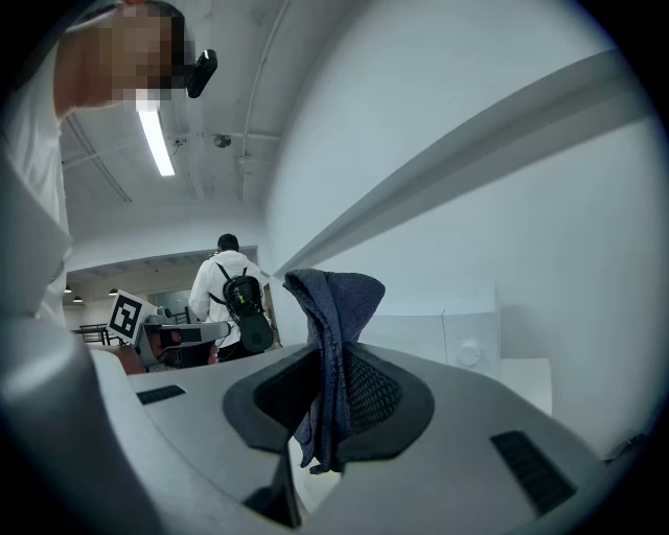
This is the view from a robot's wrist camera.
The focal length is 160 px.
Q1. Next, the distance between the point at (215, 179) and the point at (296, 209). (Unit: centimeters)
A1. I get 225.7 cm.

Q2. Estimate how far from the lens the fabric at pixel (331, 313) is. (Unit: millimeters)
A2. The fabric at pixel (331, 313) sits about 91 mm away.

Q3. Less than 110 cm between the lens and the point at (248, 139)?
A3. no

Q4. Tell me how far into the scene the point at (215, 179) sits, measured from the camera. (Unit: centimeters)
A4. Its depth is about 231.8 cm.

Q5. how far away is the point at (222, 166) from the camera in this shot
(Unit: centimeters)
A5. About 210.9 cm from the camera.

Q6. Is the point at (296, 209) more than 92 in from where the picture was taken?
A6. no

